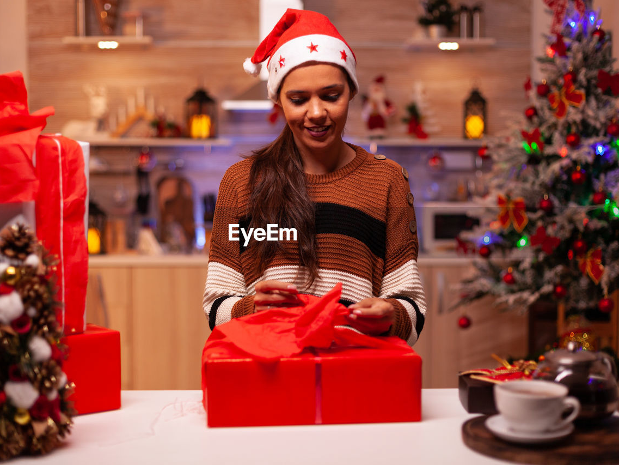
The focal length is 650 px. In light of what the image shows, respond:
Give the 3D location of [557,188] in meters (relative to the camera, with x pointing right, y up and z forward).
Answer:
(0.98, 0.17, 2.56)

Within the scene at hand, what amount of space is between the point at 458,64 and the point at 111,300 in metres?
2.28

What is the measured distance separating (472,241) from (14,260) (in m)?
2.28

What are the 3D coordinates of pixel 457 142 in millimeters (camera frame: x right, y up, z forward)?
(808, 495, 3546)

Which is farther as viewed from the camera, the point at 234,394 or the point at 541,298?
the point at 541,298

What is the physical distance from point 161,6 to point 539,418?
11.3ft

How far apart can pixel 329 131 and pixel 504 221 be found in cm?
166

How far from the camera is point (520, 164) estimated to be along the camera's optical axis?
2.64 meters

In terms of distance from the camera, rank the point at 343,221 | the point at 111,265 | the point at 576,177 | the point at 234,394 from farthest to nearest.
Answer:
the point at 111,265 > the point at 576,177 > the point at 343,221 > the point at 234,394

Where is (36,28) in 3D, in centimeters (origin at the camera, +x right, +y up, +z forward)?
(-154, 114, 367)

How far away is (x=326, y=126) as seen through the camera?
1.16 m

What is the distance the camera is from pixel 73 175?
3.32 feet

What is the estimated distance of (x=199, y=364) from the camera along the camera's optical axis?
3094 millimetres

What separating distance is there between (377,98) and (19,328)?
119 inches

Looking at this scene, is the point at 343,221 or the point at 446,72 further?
the point at 446,72

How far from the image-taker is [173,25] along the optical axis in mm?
3672

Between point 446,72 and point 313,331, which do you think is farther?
point 446,72

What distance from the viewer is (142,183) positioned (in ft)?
12.2

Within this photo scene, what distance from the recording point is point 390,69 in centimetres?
369

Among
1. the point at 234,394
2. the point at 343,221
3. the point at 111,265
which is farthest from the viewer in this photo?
the point at 111,265

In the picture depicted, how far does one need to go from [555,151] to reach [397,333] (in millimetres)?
1710

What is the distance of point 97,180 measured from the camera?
3724mm

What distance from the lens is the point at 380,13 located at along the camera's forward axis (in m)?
3.66
